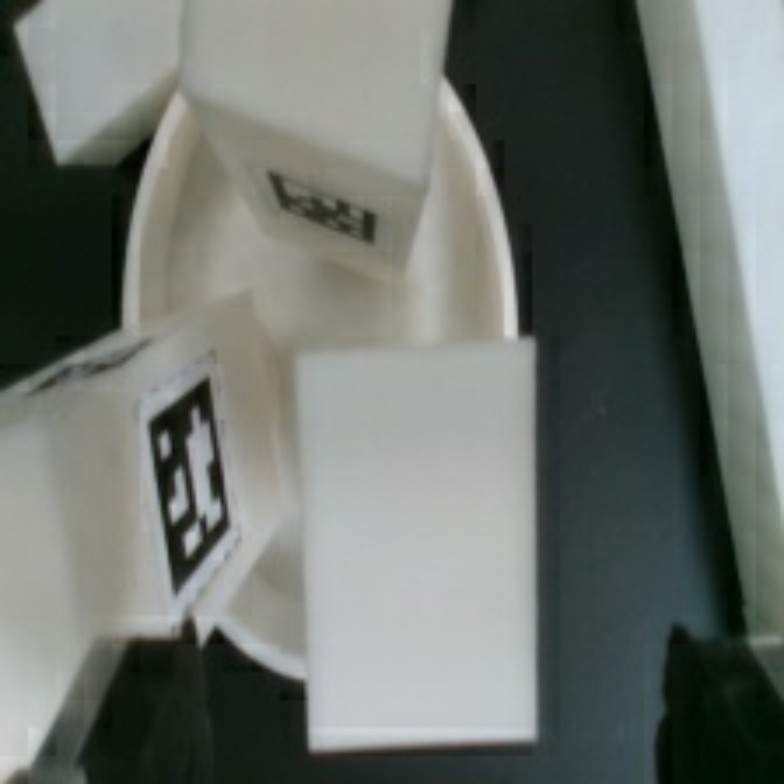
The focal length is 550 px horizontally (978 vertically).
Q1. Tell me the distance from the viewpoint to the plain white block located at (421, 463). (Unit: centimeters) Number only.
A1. 8.0

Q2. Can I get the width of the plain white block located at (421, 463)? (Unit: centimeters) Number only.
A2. 3.4

